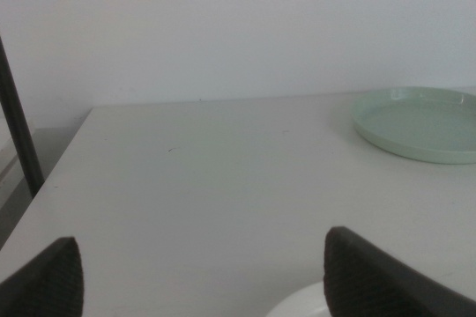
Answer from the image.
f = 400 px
- Which direction and how far sideways to align the fingertips with the dark pole near <7, 97>?
A) 7.3 inches to the left B) 7.3 inches to the right
- A) 7.3 inches to the left
- Quick check: fingertips to the dark pole near <7, 97>, along the approach axis, how far?
A) 11.5 inches B) 7.2 inches
- A) 11.5 inches
